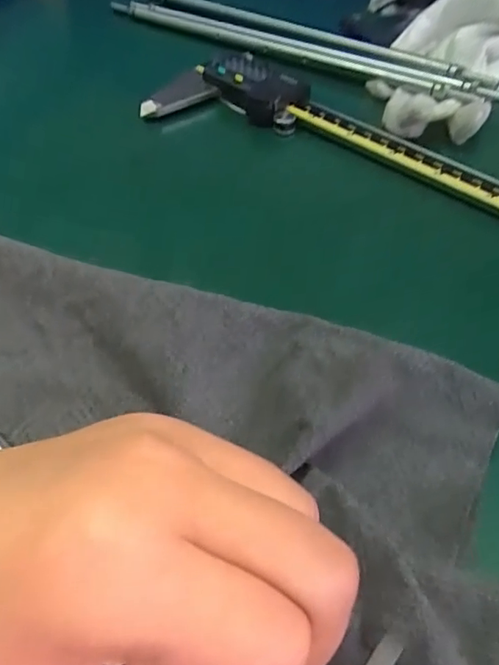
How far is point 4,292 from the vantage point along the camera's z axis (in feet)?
0.724

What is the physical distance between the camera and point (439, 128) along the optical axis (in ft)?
0.942

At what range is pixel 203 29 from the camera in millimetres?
370

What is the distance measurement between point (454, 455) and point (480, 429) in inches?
0.50

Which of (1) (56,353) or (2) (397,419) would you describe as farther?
(1) (56,353)

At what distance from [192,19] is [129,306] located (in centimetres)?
26.6

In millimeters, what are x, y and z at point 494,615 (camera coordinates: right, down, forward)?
(60, 69, 131)

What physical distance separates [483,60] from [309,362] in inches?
8.64

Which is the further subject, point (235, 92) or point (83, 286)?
point (235, 92)

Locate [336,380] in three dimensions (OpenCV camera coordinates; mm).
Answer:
(27, 15, 173)

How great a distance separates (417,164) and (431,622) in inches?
7.84

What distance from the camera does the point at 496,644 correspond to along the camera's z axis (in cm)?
12.8

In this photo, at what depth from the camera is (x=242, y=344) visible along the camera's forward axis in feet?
0.623

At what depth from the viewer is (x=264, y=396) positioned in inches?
7.05

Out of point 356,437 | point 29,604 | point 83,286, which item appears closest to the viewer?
point 29,604

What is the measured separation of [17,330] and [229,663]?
0.158 metres

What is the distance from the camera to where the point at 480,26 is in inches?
12.33

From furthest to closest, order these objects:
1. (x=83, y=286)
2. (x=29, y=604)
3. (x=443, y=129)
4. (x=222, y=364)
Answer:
1. (x=443, y=129)
2. (x=83, y=286)
3. (x=222, y=364)
4. (x=29, y=604)

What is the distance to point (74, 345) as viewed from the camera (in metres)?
0.206

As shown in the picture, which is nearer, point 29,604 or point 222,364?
point 29,604

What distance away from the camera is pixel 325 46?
0.329m

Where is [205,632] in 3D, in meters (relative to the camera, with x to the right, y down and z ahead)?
(-0.007, 0.051, 0.091)

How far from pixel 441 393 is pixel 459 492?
0.032 meters
